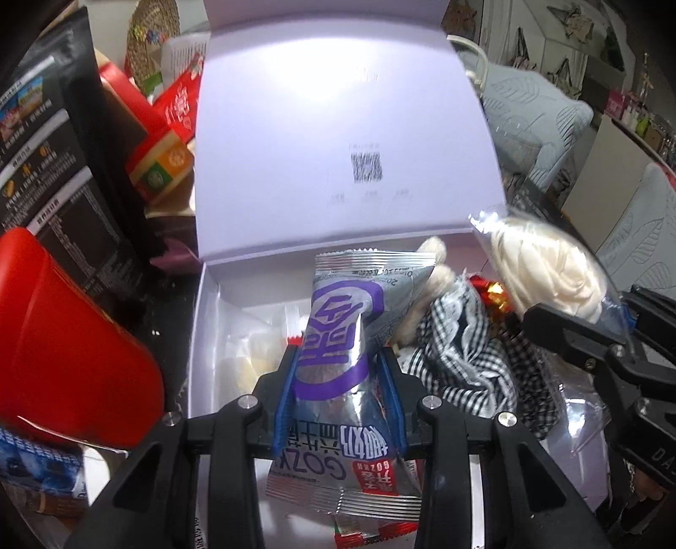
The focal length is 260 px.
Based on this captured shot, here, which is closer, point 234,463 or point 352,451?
point 234,463

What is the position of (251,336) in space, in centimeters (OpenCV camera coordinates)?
(-4.6, 2.8, 13.4)

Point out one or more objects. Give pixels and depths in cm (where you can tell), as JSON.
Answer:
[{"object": "black-and-white checked cloth", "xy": [465, 359], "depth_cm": 11.2}, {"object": "red canister", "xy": [62, 338]}, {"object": "white gift box", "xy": [203, 338], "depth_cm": 12.6}]

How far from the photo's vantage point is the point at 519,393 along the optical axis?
105mm

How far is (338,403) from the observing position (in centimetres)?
7.8

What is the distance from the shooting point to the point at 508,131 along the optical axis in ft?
1.283

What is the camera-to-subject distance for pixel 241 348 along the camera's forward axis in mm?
132

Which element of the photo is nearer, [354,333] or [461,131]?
[354,333]

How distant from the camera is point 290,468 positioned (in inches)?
3.12

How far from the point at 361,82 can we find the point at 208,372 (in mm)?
212

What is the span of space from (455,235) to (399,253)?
0.078 meters

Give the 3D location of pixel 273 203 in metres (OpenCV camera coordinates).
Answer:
(-0.038, -0.049, 0.147)

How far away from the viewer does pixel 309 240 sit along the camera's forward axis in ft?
0.496

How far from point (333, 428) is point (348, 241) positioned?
4.25 inches

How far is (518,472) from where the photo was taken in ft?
0.136

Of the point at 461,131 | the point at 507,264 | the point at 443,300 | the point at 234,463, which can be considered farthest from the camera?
the point at 461,131

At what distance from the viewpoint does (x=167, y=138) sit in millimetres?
128

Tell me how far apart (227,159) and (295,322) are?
121 millimetres
